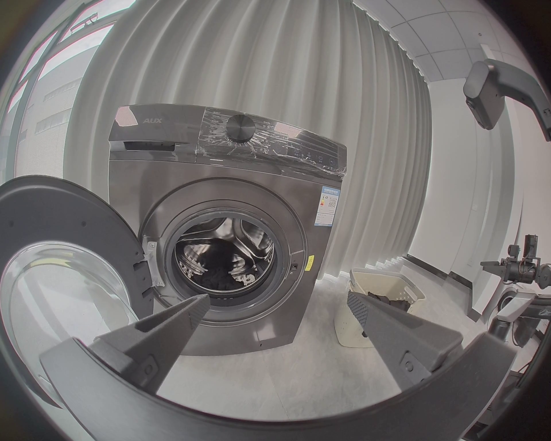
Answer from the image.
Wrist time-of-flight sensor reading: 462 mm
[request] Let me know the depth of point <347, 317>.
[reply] 59.0 cm
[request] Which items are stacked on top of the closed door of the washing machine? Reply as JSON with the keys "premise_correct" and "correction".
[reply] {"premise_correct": false, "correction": "The washing machine's door is not closed; it is swung open to the left, and nothing is stacked on it."}
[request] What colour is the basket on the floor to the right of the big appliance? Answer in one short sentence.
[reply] The basket is cream or off-white.
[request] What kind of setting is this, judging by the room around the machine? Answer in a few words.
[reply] Indoor room with long curtains
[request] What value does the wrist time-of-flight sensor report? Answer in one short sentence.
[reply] The wrist time-of-flight sensor reports 462 mm.
